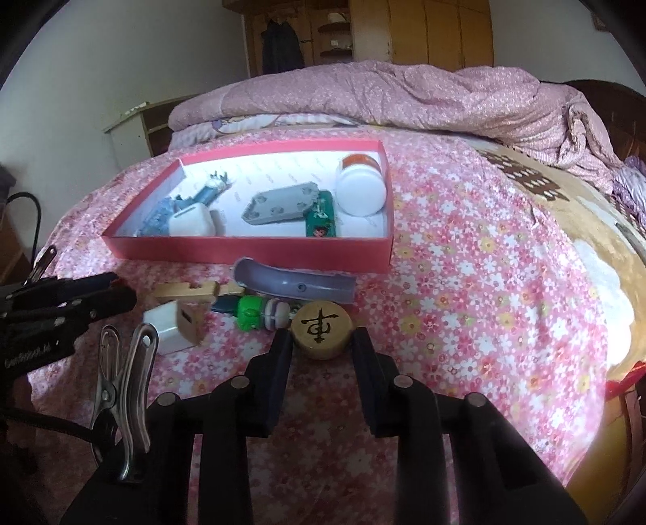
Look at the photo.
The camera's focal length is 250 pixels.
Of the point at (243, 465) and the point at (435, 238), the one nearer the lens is the point at (243, 465).
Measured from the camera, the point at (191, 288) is 15.7 centimeters away.
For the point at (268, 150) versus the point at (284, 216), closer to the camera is the point at (284, 216).
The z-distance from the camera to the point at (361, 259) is 15.7 centimeters.
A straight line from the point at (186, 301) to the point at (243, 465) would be 14.4 centimeters long.
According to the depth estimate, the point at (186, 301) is 16.2 centimeters from the camera.
